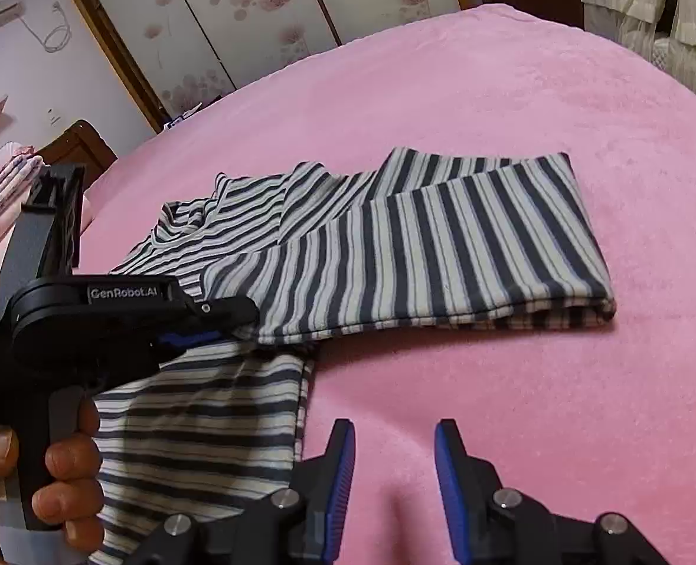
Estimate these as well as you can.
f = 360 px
Find the depth of the point at 402,237.
[a] 44.1 cm
[b] 85.2 cm
[c] 22.9 cm
[d] 11.8 cm
Answer:
[c] 22.9 cm
Estimate the distance between the camera and the striped shirt at 392,247.
[a] 22.6 cm
[b] 48.4 cm
Answer:
[a] 22.6 cm
Where along the depth axis is the point at 642,333, counting from the camera?
[a] 7.5 cm
[b] 13.2 cm
Answer:
[b] 13.2 cm
Looking at this photo, what's the depth of the point at 187,475?
[a] 44.4 cm
[b] 12.3 cm
[c] 28.9 cm
[d] 18.8 cm
Answer:
[d] 18.8 cm
Looking at this photo, what's the depth of the point at 339,502?
[a] 4.8 cm
[b] 7.9 cm
Answer:
[b] 7.9 cm
